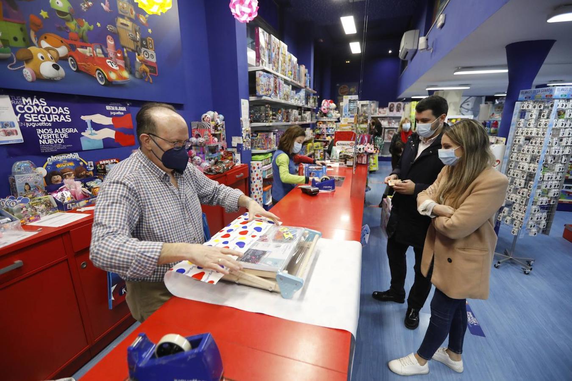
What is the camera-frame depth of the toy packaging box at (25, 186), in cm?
189.9
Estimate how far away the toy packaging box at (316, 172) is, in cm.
334.8
